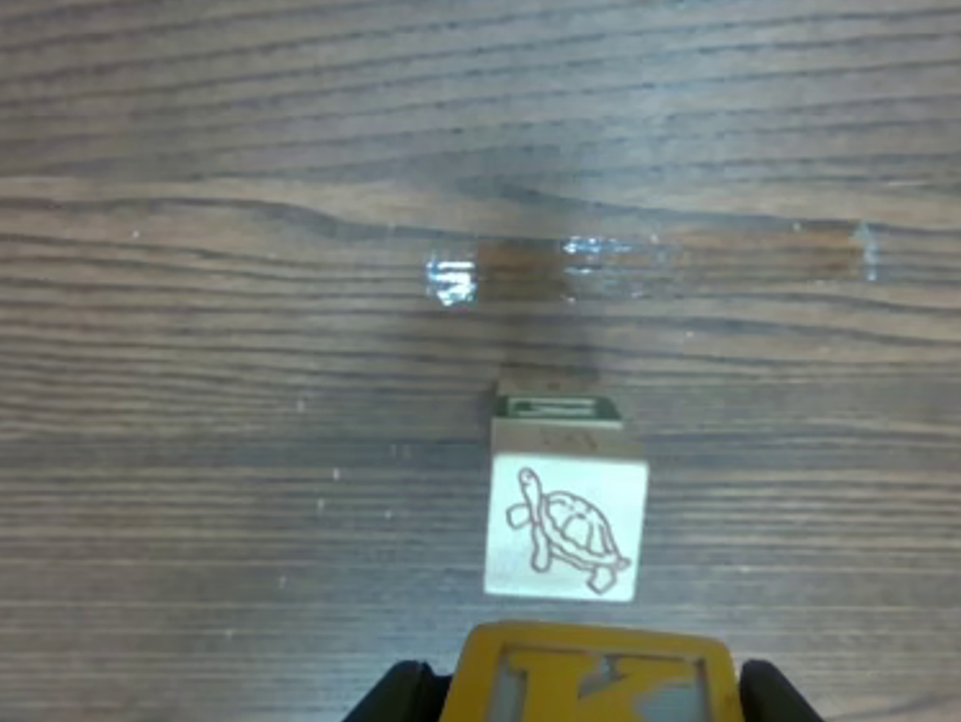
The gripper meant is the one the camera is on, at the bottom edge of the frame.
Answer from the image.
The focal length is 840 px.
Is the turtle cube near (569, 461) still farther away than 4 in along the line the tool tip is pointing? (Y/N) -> N
